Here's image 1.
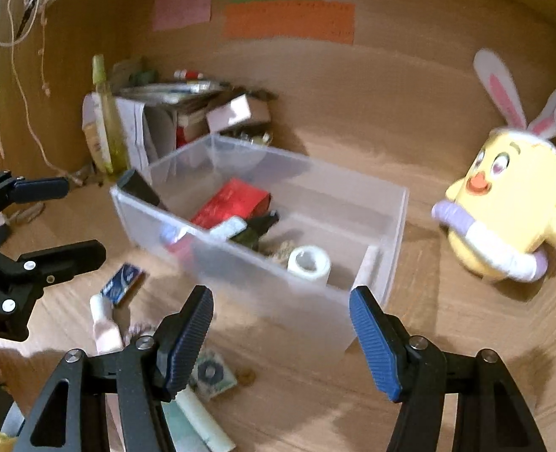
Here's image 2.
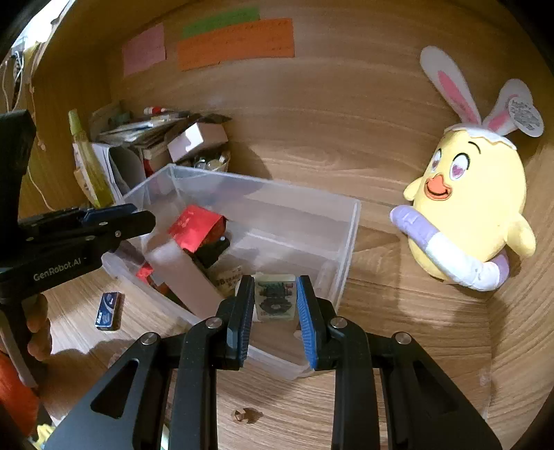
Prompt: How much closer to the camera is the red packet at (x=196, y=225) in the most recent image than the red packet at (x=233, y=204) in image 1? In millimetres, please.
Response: 47

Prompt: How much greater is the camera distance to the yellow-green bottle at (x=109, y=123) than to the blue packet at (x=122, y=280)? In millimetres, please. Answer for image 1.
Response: 101

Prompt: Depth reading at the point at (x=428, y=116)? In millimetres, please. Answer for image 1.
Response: 292

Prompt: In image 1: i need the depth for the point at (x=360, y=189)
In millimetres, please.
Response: 271

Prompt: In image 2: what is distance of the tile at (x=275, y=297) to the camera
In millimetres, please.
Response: 128

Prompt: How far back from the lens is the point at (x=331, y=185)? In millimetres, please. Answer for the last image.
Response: 328

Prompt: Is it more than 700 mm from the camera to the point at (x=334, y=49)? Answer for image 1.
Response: Nope.

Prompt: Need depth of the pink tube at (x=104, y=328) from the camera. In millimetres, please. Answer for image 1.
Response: 172

